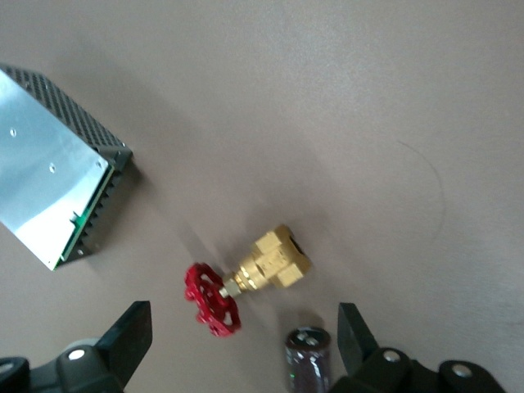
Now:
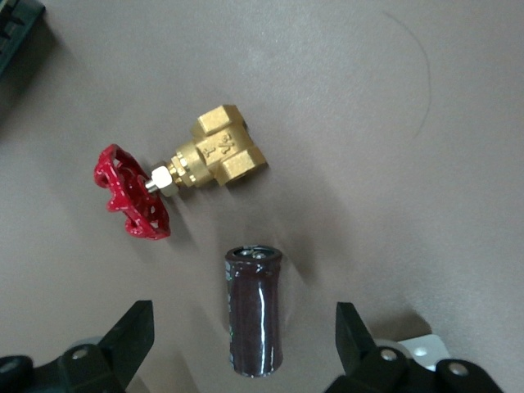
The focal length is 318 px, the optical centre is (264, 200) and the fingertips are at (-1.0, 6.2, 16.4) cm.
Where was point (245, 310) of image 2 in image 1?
[305, 388]
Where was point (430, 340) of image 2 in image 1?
out of view
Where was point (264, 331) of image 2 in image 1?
out of view
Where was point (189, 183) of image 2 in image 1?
[253, 289]
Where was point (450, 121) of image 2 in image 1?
[464, 224]
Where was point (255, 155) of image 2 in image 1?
[302, 264]
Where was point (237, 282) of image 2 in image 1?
[297, 366]
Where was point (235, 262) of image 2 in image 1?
[293, 350]
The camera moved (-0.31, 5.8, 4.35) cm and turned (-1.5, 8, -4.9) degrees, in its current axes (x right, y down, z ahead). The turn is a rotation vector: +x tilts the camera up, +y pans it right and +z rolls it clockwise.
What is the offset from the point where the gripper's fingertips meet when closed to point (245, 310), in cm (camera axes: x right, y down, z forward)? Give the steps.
Same point in image 1: (305, 388)
Lens distortion: small
Without the rotation = (305, 388) rotated by (1.5, -8, 4.9) degrees = (245, 377)
Disparity in y = 377 − 310 = 67 px
Pixels from centre = 377 − 200 = 177 px
Depth = (focal length × move down − pixels from centre × move ahead) / disparity = (318 × 5.8 − 177 × 4.35) / 67 = (1844.4 − 769.95) / 67 = 1074.45 / 67 = 16.0 cm
Right of the camera = (x − centre x) × depth / focal length = (245 − 264) × 16.0 / 318 = -1.0 cm
Down from the camera = (y − centre y) × depth / focal length = (310 − 200) × 16.0 / 318 = 5.5 cm
Offset = (right, down, depth) − fingertips = (-1.0, 5.5, 16.0) − (-1.0, 6.2, 16.4) = (0.0, -0.7, -0.4) cm
Would the fingertips close on that exact spot? yes
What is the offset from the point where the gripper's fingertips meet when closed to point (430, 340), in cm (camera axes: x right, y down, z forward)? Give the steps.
Same point in image 1: out of view, so can't triangulate
Estimated depth ≈ 16.5 cm
Right of the camera ≈ 8.7 cm
Down from the camera ≈ 7.4 cm
Offset = (right, down, depth) − fingertips = (8.7, 7.4, 16.5) − (-1.0, 6.2, 16.4) = (9.7, 1.2, 0.1) cm
Would the fingertips close on that exact spot? no
